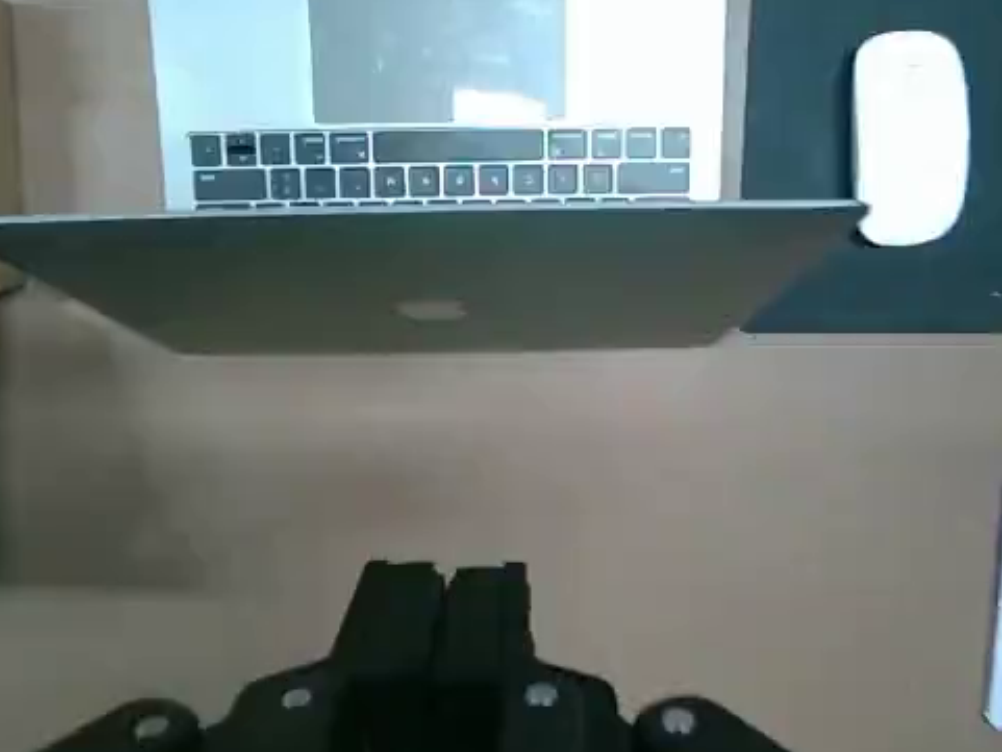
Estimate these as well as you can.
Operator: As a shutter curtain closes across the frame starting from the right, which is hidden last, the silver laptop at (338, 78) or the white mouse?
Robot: the silver laptop
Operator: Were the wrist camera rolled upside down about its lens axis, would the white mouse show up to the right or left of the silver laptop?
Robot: left
